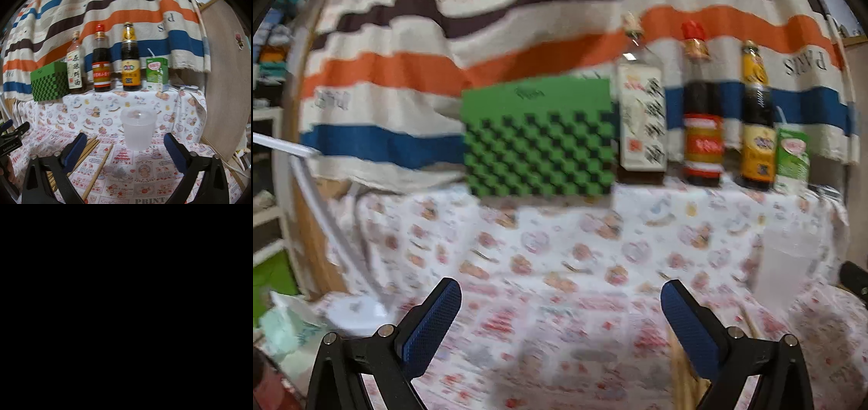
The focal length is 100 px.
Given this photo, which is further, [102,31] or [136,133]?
[102,31]

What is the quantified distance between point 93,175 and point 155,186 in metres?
0.13

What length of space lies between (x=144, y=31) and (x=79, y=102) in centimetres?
34.9

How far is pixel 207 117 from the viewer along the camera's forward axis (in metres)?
0.25

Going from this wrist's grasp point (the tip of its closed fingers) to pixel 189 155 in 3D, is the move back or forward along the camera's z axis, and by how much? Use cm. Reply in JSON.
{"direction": "back", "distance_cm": 6.9}

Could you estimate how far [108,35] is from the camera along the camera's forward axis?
0.31 metres

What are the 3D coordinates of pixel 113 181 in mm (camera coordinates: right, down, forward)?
(-25, 156, 153)

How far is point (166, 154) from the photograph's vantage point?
21.9 centimetres

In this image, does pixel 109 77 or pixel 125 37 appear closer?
pixel 125 37

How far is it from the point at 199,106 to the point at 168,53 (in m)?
0.23

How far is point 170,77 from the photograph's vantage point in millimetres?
363

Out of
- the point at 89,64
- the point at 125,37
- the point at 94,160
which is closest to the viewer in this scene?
the point at 94,160

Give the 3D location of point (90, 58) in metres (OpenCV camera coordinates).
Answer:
(-0.131, -0.176, 0.311)

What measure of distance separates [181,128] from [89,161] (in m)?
0.31

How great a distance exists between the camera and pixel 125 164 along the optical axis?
0.658 feet

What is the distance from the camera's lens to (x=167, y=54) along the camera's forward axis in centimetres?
28.9

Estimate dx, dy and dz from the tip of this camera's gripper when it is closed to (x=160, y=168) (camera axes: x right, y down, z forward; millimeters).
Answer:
(79, 108, 46)

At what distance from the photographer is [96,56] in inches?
11.29

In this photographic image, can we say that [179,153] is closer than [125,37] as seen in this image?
Yes

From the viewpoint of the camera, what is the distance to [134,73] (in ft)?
0.93

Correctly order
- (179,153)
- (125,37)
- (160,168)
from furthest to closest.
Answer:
(125,37)
(160,168)
(179,153)

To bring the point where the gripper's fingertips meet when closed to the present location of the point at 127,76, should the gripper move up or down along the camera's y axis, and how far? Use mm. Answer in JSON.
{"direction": "up", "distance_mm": 127}

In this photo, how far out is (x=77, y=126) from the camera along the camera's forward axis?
0.34 meters

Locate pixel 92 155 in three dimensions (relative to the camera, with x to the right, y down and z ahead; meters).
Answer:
(-0.092, 0.136, 0.230)

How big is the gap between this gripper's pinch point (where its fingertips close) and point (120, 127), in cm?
20.4

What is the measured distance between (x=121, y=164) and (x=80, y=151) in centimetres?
15.6

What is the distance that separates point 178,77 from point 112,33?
33.8 centimetres
